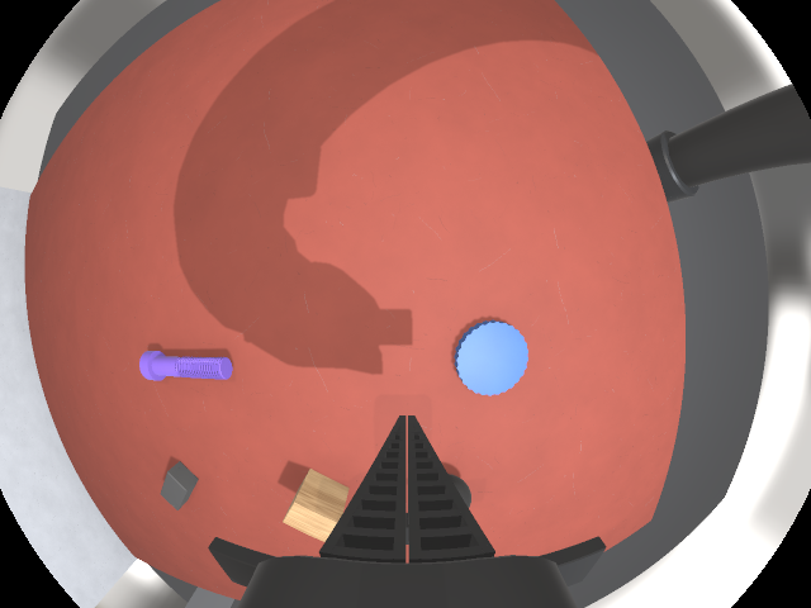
aligned with the cap at pixel (491,357) within 4cm?
(A) No (B) Yes
Answer: A
Relative move from jaws to the bolt at pixel (184,366)?
(A) left 20.1cm / up 0.9cm / forward 4.3cm (B) right 20.1cm / up 0.9cm / forward 4.3cm
Answer: A
From where the fingers are now, what move reaches the block at pixel (179,485)? Give all three directions.
(A) right 26.5cm / up 14.6cm / forward 3.4cm (B) left 26.5cm / up 14.6cm / forward 3.4cm (C) right 26.5cm / down 14.6cm / forward 3.4cm (D) left 26.5cm / down 14.6cm / forward 3.4cm
Answer: D
Does the end effector need a leftward or rightward shift to align with the block at pixel (317,506)?
(A) left (B) right
Answer: A
